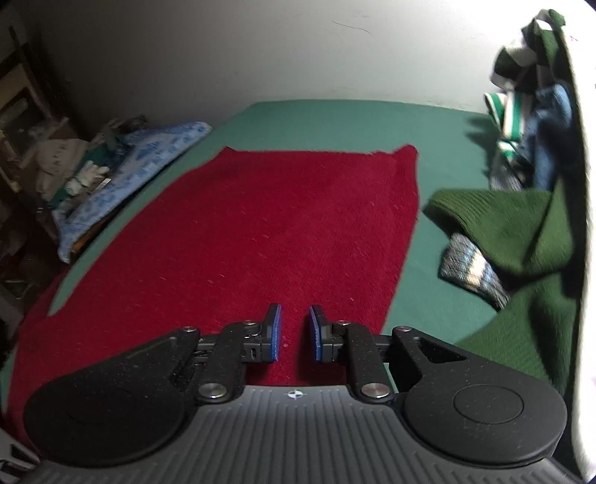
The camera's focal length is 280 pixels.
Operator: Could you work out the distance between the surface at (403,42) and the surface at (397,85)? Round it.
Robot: It's about 3 inches.
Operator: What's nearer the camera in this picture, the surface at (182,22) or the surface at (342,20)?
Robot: The surface at (342,20) sits closer.
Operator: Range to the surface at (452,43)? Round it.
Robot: Approximately 10 inches.
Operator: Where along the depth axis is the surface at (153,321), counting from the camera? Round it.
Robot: Roughly 8 inches from the viewpoint.
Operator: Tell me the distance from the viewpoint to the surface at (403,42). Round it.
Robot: Depth: 12 inches.
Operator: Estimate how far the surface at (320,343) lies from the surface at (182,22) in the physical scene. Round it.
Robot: I'd say 28 inches.
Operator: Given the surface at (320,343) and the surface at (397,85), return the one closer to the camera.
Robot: It's the surface at (320,343).
